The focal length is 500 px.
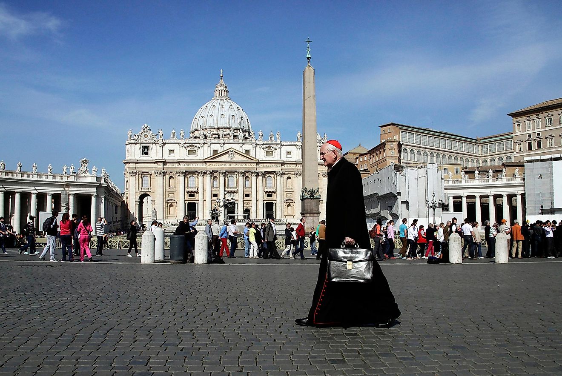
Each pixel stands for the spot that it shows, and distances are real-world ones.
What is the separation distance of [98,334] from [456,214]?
3235 centimetres

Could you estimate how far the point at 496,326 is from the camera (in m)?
5.55

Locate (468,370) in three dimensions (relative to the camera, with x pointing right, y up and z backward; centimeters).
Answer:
(148, -144, -396)

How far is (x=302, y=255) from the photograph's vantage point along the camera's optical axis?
18328 millimetres

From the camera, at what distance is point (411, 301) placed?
290 inches

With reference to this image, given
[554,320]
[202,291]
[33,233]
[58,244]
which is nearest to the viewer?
[554,320]

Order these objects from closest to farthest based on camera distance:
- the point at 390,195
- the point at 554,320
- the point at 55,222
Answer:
1. the point at 554,320
2. the point at 55,222
3. the point at 390,195

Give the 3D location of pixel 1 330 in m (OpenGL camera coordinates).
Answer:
(-2.97, -1.51, -5.33)

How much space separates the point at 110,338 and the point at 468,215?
6365 cm

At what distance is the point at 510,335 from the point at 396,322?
3.96ft

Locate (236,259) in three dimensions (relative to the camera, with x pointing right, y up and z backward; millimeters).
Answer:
(-1575, -2564, -17938)

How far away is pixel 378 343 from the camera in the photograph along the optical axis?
4812 millimetres

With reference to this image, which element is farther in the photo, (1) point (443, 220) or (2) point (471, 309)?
(1) point (443, 220)

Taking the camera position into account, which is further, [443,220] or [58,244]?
[443,220]

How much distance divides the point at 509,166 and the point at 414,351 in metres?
61.6

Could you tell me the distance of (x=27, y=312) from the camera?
639 cm

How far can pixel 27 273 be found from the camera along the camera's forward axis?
11.4 meters

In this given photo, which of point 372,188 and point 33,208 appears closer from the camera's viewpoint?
point 372,188

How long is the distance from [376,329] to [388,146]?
215 ft

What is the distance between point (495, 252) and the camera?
15.5 meters

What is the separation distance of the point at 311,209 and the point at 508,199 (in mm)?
39525

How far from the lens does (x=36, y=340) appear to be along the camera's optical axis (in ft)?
16.0

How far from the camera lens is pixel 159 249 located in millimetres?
16781
